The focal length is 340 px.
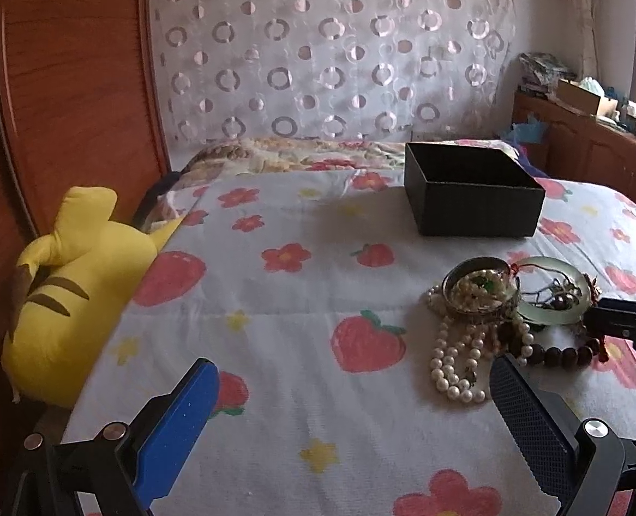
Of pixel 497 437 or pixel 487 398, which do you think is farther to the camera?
pixel 487 398

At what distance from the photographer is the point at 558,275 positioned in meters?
0.248

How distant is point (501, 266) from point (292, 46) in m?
1.997

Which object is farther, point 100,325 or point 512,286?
point 100,325

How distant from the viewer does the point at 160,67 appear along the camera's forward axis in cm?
173.4

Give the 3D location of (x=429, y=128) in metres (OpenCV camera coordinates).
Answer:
(0.725, -0.873, 2.032)

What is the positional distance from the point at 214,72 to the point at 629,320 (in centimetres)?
222.4

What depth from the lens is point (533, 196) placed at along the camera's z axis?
0.271 m

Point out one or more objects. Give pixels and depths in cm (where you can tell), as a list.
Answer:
- yellow plush toy (66, 297)
- bed (300, 439): 16.2 cm
- tall red-brown wooden wardrobe (55, 85)
- sheer curtain (333, 30): 167.6 cm
- low wooden cabinet (617, 156): 105.9 cm

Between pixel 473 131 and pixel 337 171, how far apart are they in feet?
6.577

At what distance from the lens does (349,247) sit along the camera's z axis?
0.307m

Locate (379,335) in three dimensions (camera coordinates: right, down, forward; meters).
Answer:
(0.041, 0.052, 0.219)

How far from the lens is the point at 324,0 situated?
1.560 m

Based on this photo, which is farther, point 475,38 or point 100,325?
point 475,38

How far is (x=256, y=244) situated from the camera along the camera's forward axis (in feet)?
1.053

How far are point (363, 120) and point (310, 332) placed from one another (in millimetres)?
2047

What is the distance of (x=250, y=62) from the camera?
1.782 m

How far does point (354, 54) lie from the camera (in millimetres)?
1767
